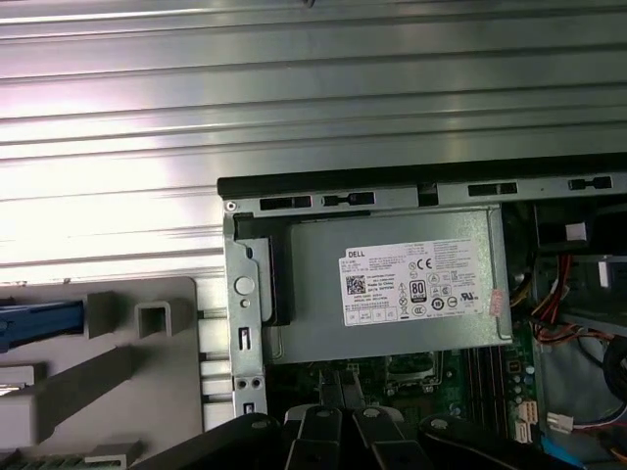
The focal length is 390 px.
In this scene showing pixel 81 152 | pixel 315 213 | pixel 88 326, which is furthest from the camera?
pixel 81 152

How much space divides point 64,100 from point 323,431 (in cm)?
41.0

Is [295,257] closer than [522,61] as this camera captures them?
Yes

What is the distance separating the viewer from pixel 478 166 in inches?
8.16

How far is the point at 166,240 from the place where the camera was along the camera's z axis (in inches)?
14.50

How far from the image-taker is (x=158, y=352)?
358 millimetres

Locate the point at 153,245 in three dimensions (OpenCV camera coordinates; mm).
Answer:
(-152, 5, 368)

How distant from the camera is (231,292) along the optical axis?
0.645 ft

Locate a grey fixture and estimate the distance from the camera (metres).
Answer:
(118, 377), 0.334 metres

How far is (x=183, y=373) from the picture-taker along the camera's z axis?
14.09 inches

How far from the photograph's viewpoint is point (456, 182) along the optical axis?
0.207m

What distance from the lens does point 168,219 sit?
1.212 feet

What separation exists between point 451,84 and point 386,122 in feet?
0.250

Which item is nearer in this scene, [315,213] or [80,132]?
[315,213]

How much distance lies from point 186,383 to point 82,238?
170 mm

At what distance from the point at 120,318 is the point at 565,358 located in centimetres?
42.3

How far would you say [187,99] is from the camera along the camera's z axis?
375mm

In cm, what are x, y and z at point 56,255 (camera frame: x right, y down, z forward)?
(-24.5, 1.4, 36.6)
